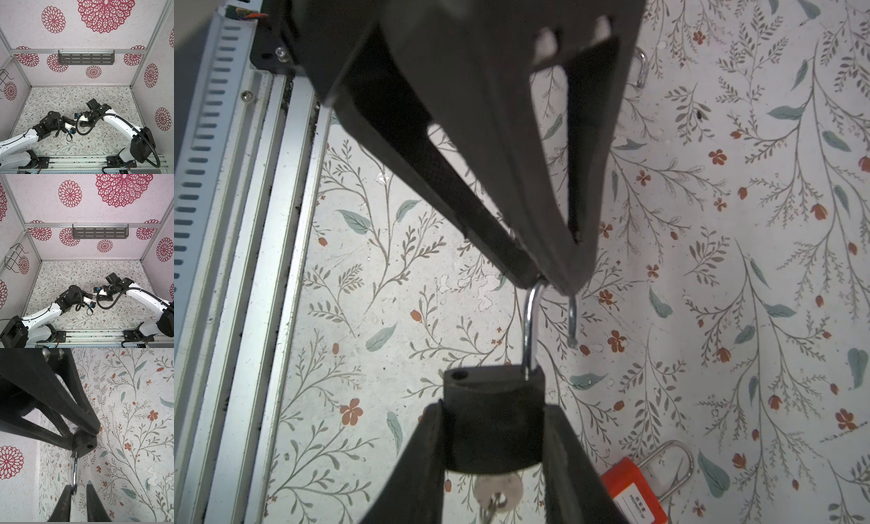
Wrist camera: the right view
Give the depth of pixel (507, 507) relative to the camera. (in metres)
About 0.105 m.

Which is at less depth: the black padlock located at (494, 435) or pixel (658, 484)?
Going with the black padlock located at (494, 435).

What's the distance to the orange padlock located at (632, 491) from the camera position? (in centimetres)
Approximately 22.9 cm.

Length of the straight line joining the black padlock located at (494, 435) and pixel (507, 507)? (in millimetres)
Approximately 36 mm.

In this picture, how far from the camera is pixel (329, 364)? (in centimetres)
About 23.2 cm.

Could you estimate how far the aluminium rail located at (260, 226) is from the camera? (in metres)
0.242 m or so.

